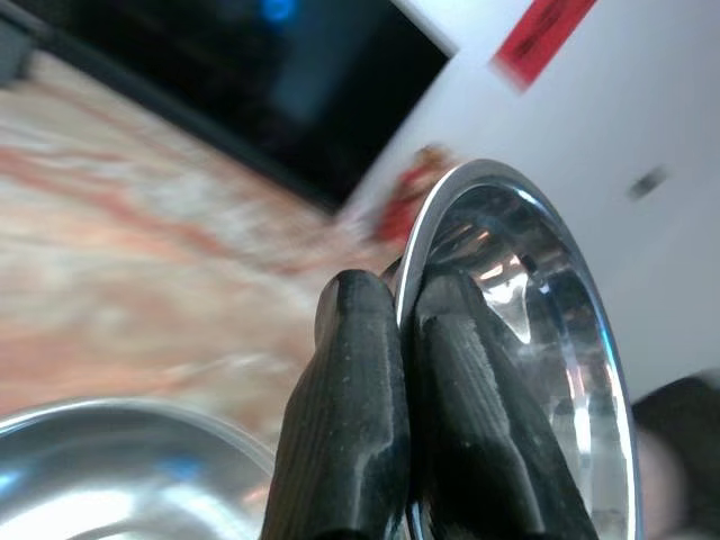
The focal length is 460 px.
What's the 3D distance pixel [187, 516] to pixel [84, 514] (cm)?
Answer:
4.4 centimeters
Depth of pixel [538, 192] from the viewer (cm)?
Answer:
15.7 centimeters
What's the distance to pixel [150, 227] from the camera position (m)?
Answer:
0.444 meters
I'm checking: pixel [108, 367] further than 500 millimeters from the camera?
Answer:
no
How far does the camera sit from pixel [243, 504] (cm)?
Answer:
23.2 centimeters
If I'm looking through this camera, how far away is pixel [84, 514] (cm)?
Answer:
19.3 centimeters
